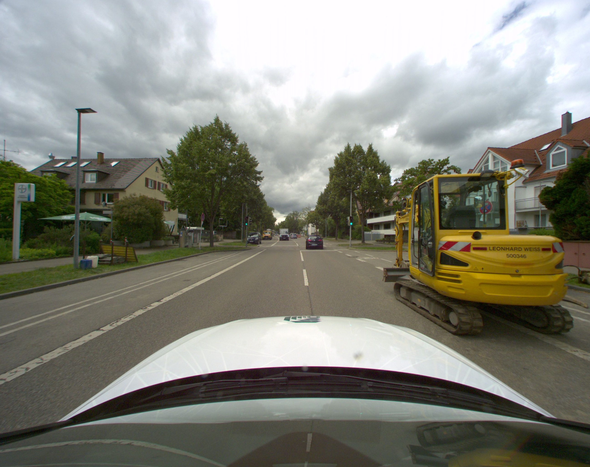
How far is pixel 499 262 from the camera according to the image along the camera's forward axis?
309cm

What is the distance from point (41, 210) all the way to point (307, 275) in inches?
1343

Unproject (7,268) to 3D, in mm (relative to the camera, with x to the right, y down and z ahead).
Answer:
(-11257, 1367, 8517)

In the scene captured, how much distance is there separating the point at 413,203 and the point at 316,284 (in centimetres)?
350

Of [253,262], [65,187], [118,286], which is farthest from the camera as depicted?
[65,187]

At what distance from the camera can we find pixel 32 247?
38.4ft

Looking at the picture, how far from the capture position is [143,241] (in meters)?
18.1

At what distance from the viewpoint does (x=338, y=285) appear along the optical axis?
659 cm

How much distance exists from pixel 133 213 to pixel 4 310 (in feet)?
46.9

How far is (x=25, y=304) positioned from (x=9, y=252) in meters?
7.96

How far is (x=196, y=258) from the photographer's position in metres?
14.1

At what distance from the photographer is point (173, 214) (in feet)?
116

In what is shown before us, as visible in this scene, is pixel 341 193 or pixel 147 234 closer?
pixel 147 234

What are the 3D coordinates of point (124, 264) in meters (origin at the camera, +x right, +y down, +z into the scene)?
(-7.70, 1.41, 9.73)

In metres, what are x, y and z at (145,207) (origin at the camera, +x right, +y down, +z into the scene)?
(-12.16, -1.89, 17.43)

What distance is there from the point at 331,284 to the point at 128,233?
17951 mm

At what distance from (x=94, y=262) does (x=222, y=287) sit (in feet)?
20.8

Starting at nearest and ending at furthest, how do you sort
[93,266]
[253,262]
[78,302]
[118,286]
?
[78,302] → [118,286] → [93,266] → [253,262]

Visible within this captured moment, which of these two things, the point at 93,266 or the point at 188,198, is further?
the point at 188,198

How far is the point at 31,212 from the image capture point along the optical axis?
20901 millimetres

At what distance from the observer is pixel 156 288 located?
20.8 ft

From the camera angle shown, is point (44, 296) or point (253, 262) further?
point (253, 262)

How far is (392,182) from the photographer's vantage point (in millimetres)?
27720
